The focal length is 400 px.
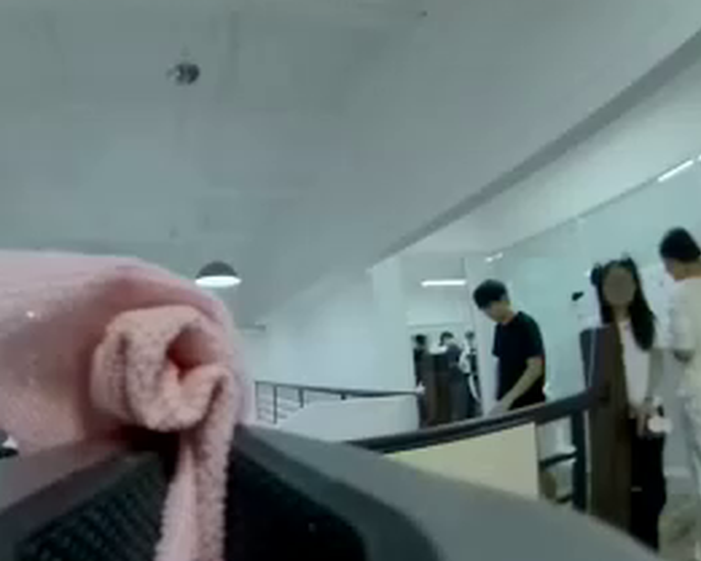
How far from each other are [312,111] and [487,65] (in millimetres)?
1856

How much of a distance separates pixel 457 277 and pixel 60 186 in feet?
15.292

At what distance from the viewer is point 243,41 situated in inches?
103.79

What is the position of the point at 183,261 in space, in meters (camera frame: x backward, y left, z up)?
(-5.898, 2.538, 0.253)

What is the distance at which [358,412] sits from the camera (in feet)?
9.684

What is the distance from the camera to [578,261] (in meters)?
3.992

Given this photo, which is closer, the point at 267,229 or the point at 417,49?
the point at 417,49

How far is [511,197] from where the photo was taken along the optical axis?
4478 millimetres

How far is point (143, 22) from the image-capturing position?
2.177 meters

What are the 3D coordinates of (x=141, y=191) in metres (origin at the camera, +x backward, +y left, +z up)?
(-4.096, 2.348, 0.996)

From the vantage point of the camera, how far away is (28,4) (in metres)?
1.670

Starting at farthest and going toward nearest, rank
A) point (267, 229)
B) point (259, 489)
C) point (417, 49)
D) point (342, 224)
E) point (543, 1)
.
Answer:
point (267, 229) > point (342, 224) > point (417, 49) > point (543, 1) > point (259, 489)

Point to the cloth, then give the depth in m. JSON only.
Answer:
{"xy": [124, 382], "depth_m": 0.087}

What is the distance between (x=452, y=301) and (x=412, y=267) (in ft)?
1.994

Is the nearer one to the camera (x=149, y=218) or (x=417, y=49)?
(x=417, y=49)

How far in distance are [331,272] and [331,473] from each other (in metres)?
4.484

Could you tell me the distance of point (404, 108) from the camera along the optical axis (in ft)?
9.982

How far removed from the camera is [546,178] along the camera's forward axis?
4.079 metres
